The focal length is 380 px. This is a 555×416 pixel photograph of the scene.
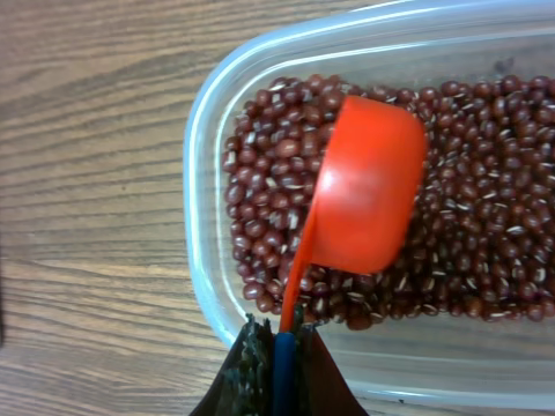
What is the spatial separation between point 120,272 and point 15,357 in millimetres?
104

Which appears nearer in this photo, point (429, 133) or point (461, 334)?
point (429, 133)

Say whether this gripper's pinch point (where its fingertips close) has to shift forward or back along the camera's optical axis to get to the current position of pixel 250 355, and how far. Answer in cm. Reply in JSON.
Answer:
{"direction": "back", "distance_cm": 2.3}

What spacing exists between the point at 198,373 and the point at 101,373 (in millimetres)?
66

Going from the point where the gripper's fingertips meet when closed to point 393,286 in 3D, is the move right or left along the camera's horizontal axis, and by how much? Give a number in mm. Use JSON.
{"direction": "right", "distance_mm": 43}

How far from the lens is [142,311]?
0.222 m

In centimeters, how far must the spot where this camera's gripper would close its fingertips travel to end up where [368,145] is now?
6.1

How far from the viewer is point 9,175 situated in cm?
24.3

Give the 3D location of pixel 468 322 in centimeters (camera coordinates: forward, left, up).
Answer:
(17.3, -9.0, -5.4)

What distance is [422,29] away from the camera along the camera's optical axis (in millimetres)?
170

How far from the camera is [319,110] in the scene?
0.141 meters

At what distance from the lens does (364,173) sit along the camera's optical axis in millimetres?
111

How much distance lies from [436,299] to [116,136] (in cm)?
18.9

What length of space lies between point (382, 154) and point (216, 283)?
0.128 m

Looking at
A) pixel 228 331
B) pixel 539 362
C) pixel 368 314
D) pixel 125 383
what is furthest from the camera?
pixel 125 383

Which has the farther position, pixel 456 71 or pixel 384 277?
pixel 456 71

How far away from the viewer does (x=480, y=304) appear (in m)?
0.138

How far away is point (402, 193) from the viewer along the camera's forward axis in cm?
11.4

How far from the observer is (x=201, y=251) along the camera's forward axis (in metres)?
0.206

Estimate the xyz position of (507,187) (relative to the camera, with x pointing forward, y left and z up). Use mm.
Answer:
(139, -87, 8)

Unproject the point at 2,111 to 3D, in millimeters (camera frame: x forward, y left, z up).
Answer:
(241, 173, 61)

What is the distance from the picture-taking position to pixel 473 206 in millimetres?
144

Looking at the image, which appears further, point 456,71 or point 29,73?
point 29,73

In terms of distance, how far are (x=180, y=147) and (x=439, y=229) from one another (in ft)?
0.457

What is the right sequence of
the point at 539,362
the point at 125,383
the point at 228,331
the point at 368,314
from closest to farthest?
1. the point at 368,314
2. the point at 539,362
3. the point at 228,331
4. the point at 125,383

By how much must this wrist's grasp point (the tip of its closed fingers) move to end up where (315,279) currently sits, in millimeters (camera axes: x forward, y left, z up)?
(53, -12, 6)
